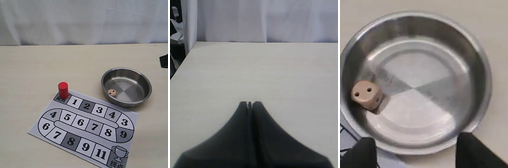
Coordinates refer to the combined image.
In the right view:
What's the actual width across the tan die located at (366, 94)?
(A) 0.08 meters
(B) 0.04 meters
B

